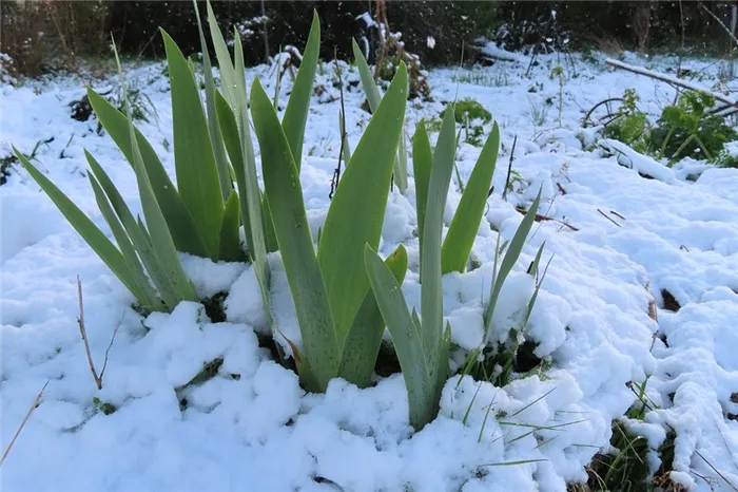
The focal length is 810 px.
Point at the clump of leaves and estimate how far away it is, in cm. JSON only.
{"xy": [691, 129], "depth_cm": 241.1}
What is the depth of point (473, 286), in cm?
104.1
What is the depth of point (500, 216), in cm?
138.8
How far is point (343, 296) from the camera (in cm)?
92.3
